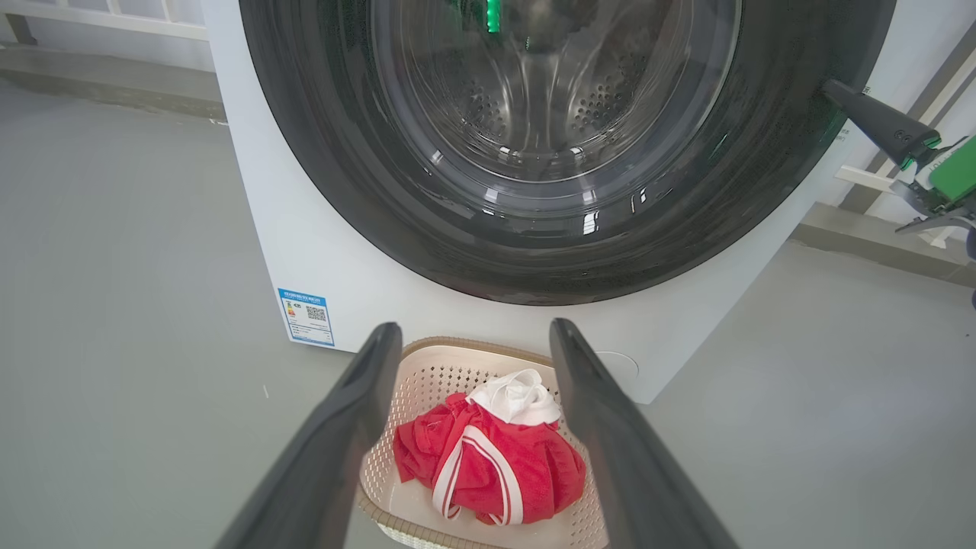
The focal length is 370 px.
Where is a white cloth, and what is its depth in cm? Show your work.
Pixel: (513, 395)
Opposite edges: (504, 376), (519, 424)
Size in pixels = √((519 − 504)² + (424 − 376)²) = 50 px
True size ≈ 5.4 cm
Depth = focal length × true size ÷ size in pixels = 370 × 5.4 ÷ 50 = 40.0 cm
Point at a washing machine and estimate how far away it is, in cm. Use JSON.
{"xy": [527, 161], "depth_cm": 40.2}
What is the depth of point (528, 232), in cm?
39.7
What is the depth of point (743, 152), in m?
0.311
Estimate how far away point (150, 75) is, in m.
1.084
